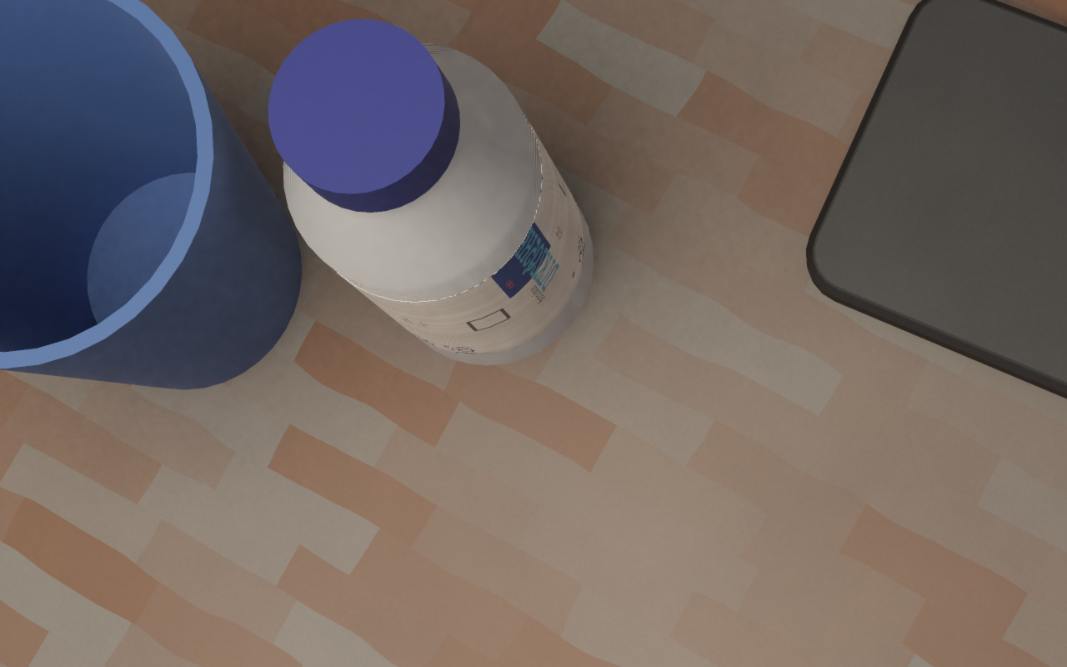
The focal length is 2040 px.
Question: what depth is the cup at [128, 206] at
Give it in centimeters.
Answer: I'd say 46.7 centimeters.

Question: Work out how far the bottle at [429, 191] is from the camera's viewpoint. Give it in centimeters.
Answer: Maybe 34.8 centimeters.

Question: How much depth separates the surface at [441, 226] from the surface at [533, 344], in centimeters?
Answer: The surface at [533, 344] is farther by 8.5 centimeters.

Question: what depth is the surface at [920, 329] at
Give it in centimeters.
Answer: About 42.9 centimeters from the camera.

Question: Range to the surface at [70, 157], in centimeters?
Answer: It's about 44.2 centimeters away.

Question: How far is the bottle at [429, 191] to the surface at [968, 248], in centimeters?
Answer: Around 13.7 centimeters.

